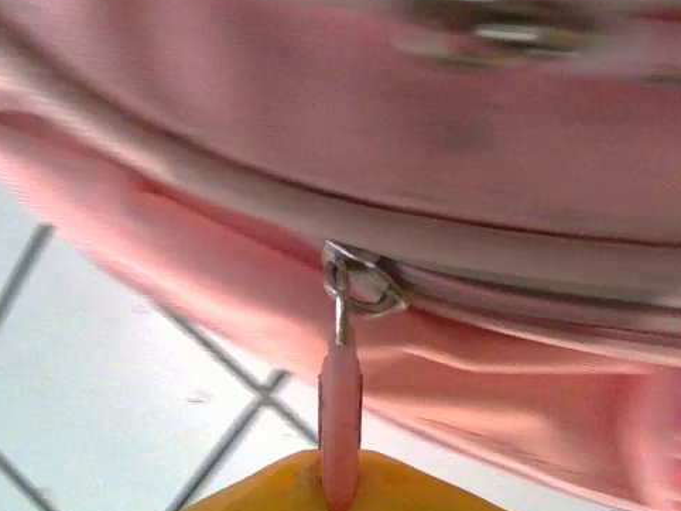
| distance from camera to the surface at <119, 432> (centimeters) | 19.5 |
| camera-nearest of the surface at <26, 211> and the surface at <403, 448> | surface at <403, 448> |
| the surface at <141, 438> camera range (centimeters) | 19.3 |
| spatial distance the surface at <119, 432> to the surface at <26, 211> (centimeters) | 8.7 |
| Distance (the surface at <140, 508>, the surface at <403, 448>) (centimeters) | 10.2 |
